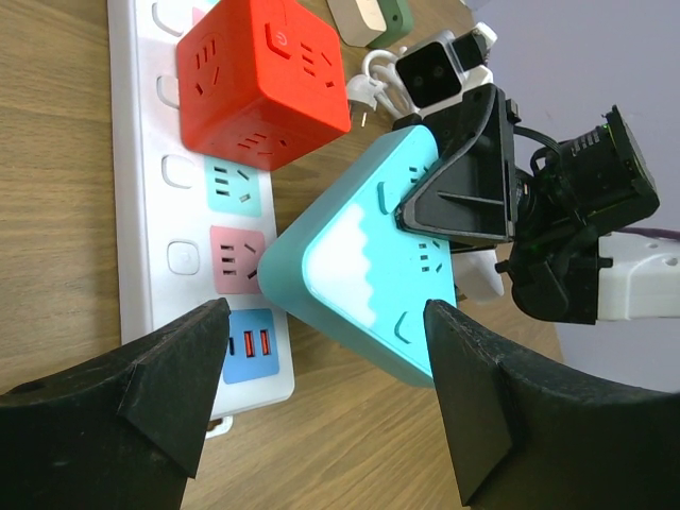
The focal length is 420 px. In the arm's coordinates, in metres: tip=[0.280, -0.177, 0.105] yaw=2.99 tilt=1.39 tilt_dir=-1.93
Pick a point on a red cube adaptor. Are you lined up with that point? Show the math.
Red cube adaptor: pixel (262, 96)
Spot straight below the gripper: (189, 344)
Error right in the picture ≈ -0.030 m (as if seen from straight overhead; perspective puts the point's pixel right of the landing spot)
Error up in the picture ≈ 0.082 m
Picture right, in the arm's axes = (cos(yaw), sin(yaw)) = (cos(2.99), sin(2.99)) = (-0.989, 0.151)
Picture up, in the arm's axes = (-sin(yaw), cos(yaw)) = (-0.151, -0.989)
Move = error right × picture right + error up × picture up = -0.030 × (-0.989, 0.151) + 0.082 × (-0.151, -0.989) = (0.017, -0.086) m
Target = tip + move = (0.280, -0.177) + (0.017, -0.086) = (0.297, -0.263) m
Length of the move = √(0.017² + (-0.086)²) = 0.088 m
Lined up (within 0.02 m)? 0.088 ≥ 0.02, so no
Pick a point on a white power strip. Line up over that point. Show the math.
White power strip: pixel (189, 207)
Spot straight below the gripper: (189, 344)
Error right in the picture ≈ -0.025 m
Error up in the picture ≈ 0.056 m
Picture right, in the arm's axes = (cos(yaw), sin(yaw)) = (cos(2.99), sin(2.99)) = (-0.989, 0.151)
Picture up, in the arm's axes = (-sin(yaw), cos(yaw)) = (-0.151, -0.989)
Move = error right × picture right + error up × picture up = -0.025 × (-0.989, 0.151) + 0.056 × (-0.151, -0.989) = (0.016, -0.059) m
Target = tip + move = (0.280, -0.177) + (0.016, -0.059) = (0.296, -0.236) m
Length of the move = √(0.016² + (-0.059)²) = 0.061 m
Already lined up (within 0.02 m)? 0.061 ≥ 0.02, so no
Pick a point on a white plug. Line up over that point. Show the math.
White plug: pixel (359, 20)
Spot straight below the gripper: (189, 344)
Error right in the picture ≈ 0.105 m
Error up in the picture ≈ 0.309 m
Picture right, in the arm's axes = (cos(yaw), sin(yaw)) = (cos(2.99), sin(2.99)) = (-0.989, 0.151)
Picture up, in the arm's axes = (-sin(yaw), cos(yaw)) = (-0.151, -0.989)
Move = error right × picture right + error up × picture up = 0.105 × (-0.989, 0.151) + 0.309 × (-0.151, -0.989) = (-0.151, -0.290) m
Target = tip + move = (0.280, -0.177) + (-0.151, -0.290) = (0.129, -0.467) m
Length of the move = √((-0.151)² + (-0.290)²) = 0.327 m
Already lined up (within 0.02 m)? 0.327 ≥ 0.02, so no
